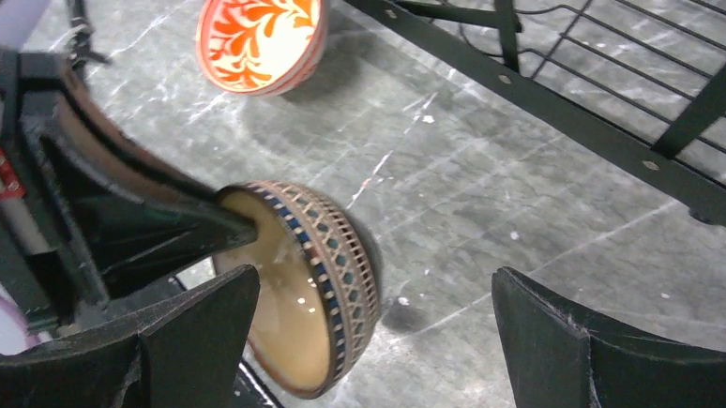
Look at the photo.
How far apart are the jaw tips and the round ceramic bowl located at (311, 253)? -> 1.2 in
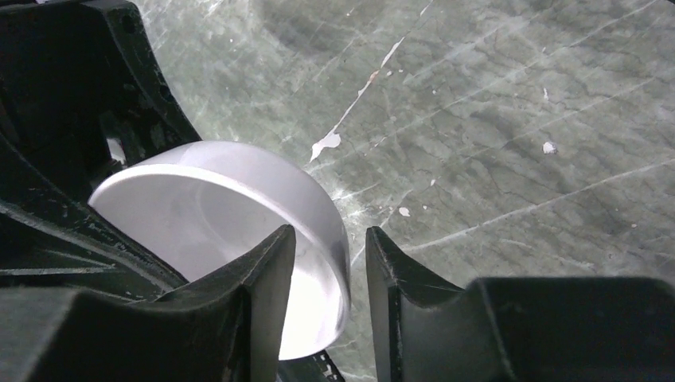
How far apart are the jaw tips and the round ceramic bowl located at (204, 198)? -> 2.7 in
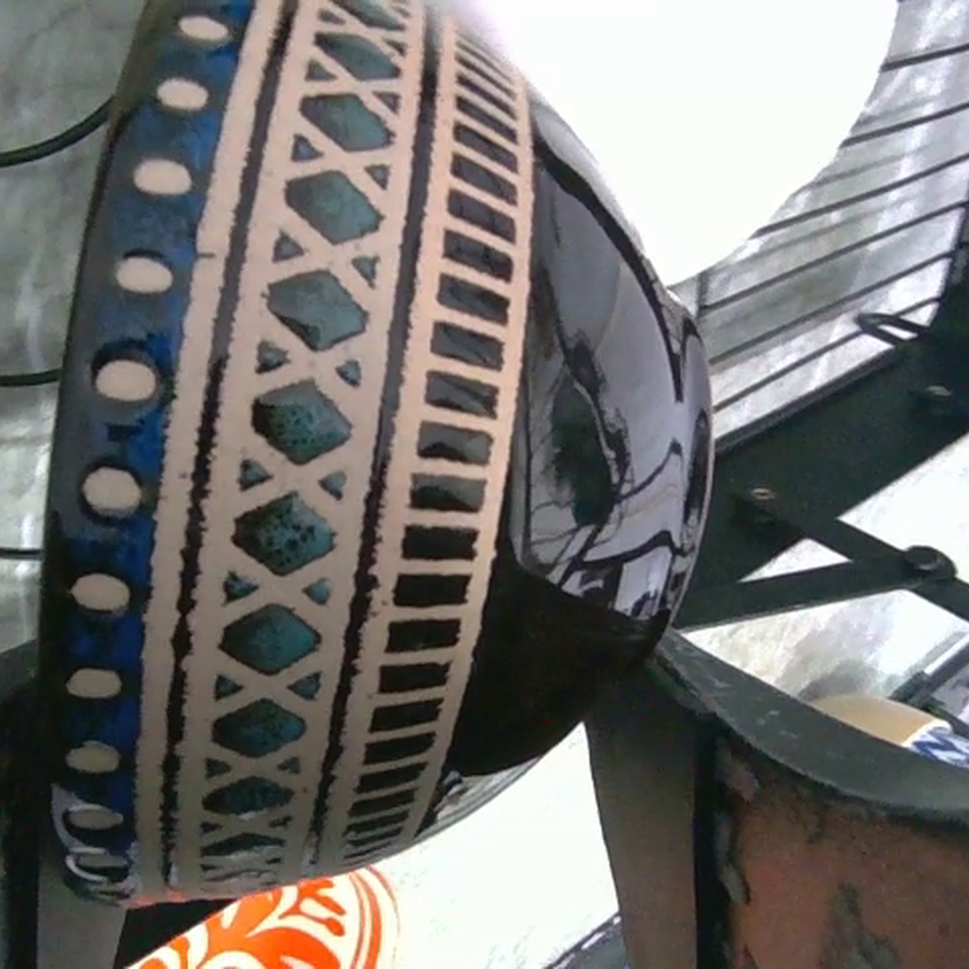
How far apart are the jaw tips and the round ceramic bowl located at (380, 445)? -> 3.2 in
